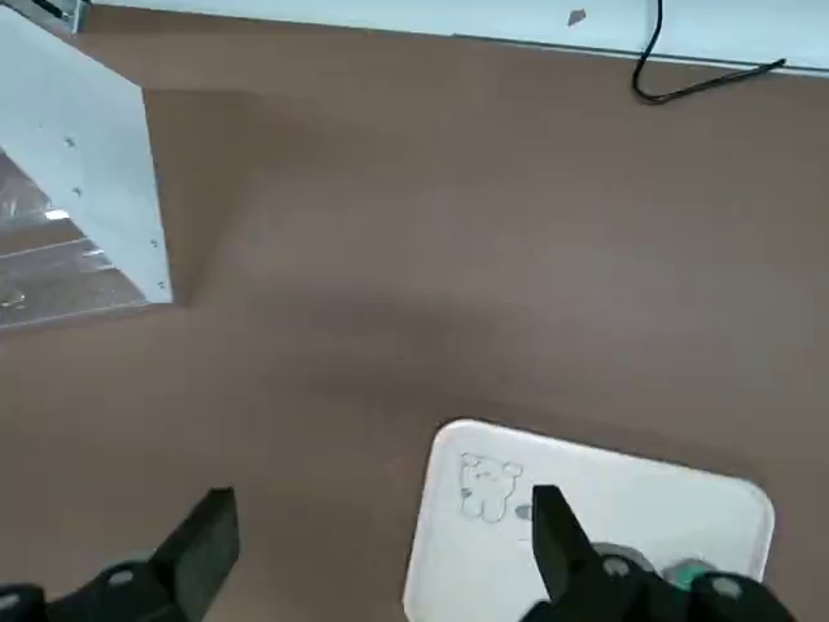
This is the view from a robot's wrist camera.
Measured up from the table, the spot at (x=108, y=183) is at 6.9 cm.
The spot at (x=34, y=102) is 13.7 cm above the table.
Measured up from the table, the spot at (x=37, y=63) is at 12.7 cm.
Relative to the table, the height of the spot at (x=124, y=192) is 4.8 cm.
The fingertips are 33.4 cm off the table.
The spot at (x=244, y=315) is 0.0 cm above the table.
